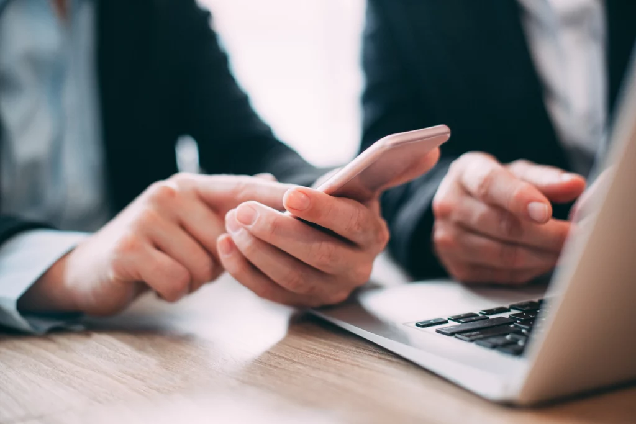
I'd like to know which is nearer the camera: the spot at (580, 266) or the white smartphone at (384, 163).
spot at (580, 266)
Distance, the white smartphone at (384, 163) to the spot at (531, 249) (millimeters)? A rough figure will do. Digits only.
208
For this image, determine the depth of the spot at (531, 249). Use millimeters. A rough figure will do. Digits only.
584
